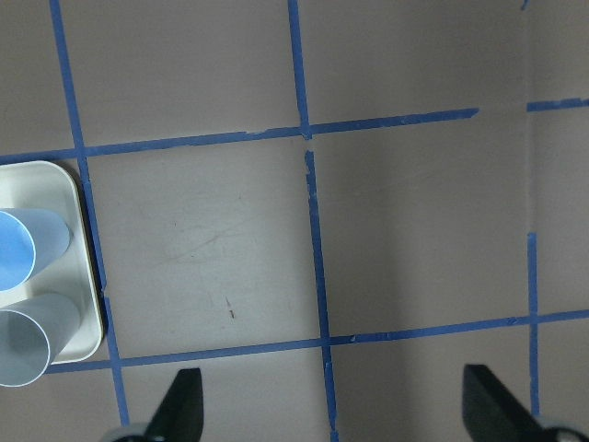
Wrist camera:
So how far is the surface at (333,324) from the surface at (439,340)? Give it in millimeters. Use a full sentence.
The 3D distance between the surface at (333,324) and the surface at (439,340) comes to 124 millimeters.
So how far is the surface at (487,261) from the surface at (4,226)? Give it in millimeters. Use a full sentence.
The 3D distance between the surface at (487,261) and the surface at (4,226) comes to 514 millimeters.
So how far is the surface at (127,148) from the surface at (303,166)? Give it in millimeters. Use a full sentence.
The 3D distance between the surface at (127,148) and the surface at (303,166) comes to 187 millimeters.
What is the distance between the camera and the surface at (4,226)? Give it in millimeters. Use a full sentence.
The camera is separated from the surface at (4,226) by 431 millimeters.
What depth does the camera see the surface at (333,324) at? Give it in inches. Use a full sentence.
The range from the camera to the surface at (333,324) is 19.1 inches.
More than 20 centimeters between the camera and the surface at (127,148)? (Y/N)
Y
